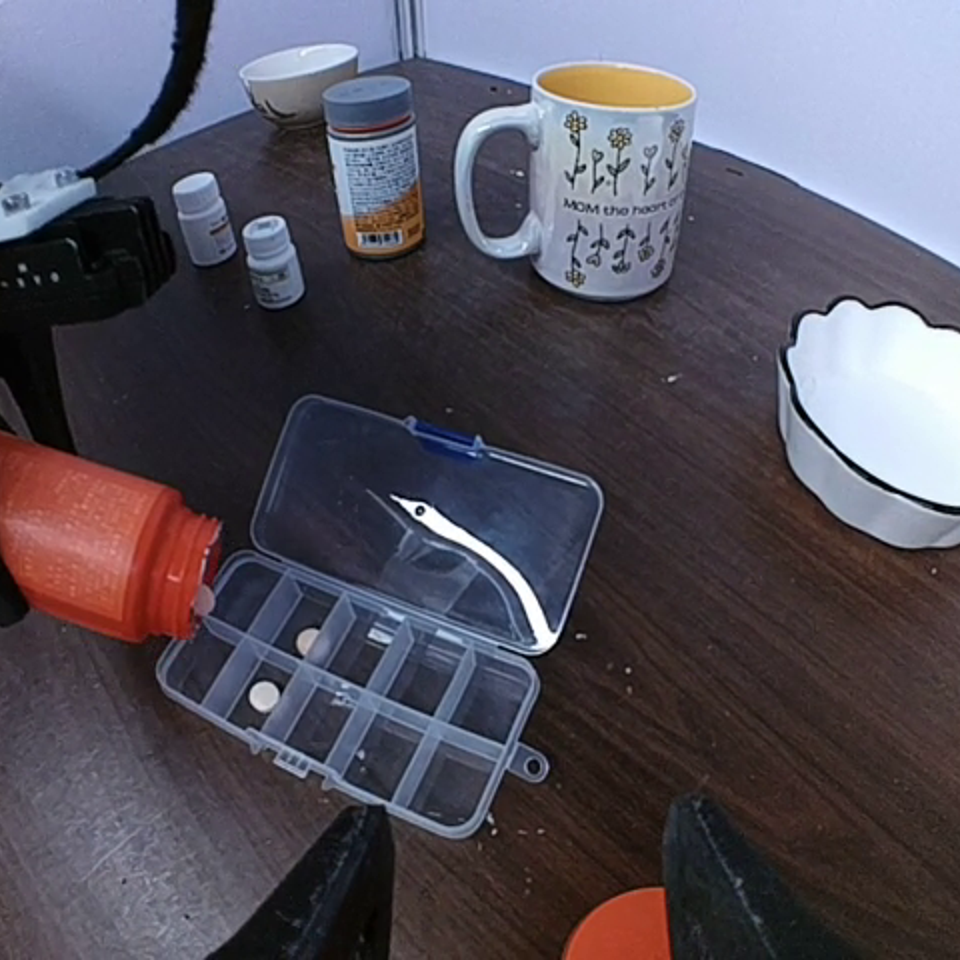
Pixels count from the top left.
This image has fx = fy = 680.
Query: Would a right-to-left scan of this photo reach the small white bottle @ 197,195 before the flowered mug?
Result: no
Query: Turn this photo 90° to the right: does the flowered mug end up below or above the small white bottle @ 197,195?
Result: below
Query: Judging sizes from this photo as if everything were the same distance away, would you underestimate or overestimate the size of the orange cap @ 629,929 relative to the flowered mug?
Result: overestimate
